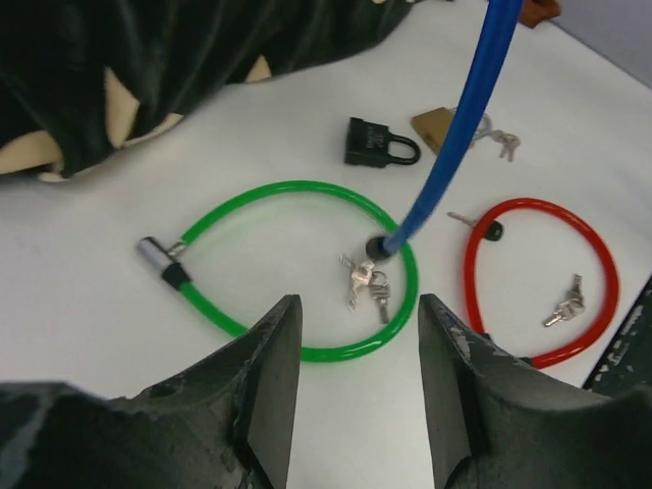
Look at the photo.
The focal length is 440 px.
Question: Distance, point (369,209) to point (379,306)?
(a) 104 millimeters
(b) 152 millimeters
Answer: (a) 104 millimeters

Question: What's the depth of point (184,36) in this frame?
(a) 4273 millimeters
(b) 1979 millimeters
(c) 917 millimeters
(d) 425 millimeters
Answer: (d) 425 millimeters

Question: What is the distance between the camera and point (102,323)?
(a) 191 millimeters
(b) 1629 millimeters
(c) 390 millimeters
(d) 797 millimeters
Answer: (c) 390 millimeters

